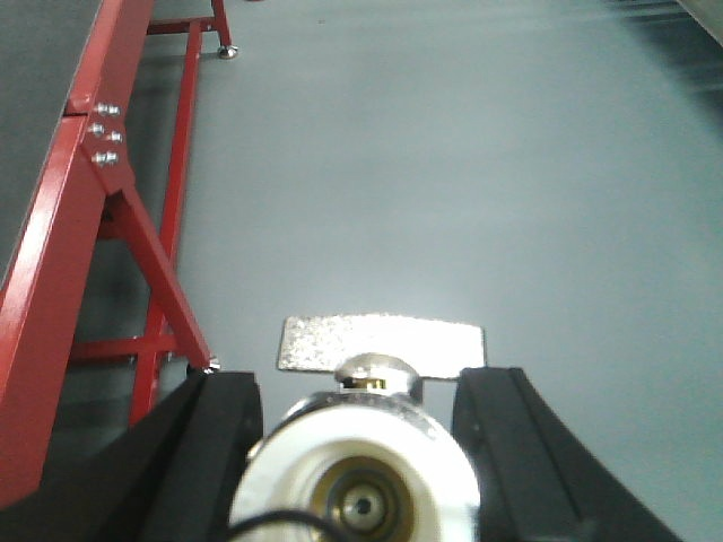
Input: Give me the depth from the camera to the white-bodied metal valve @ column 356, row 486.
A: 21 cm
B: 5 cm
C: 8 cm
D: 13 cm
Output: D
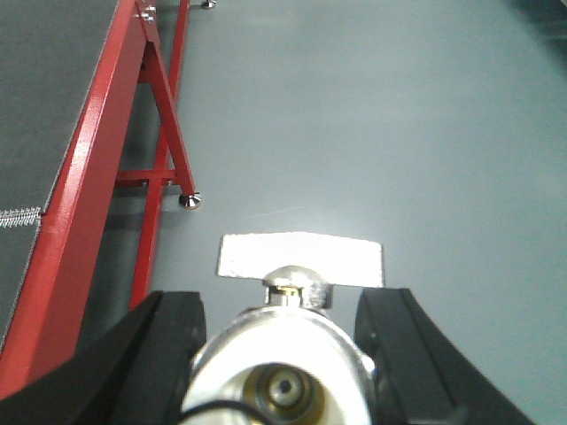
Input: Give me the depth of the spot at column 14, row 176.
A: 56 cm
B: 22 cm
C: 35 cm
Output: A
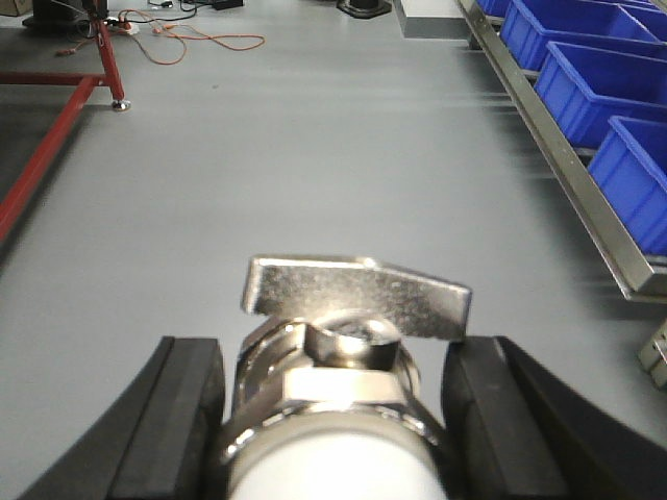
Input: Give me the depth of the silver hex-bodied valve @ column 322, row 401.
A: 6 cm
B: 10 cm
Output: B
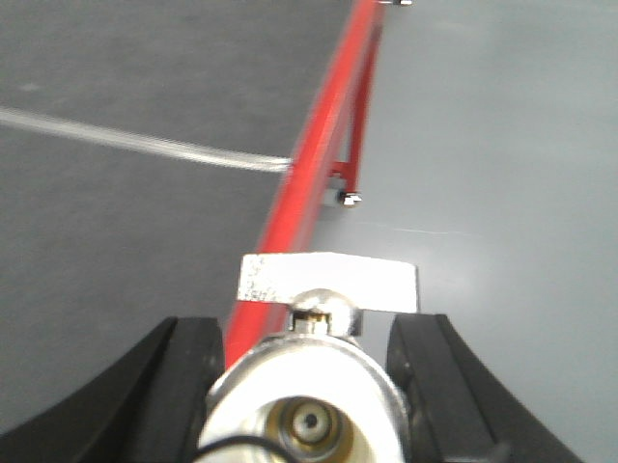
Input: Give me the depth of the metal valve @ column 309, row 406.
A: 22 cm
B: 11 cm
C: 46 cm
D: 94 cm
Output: B
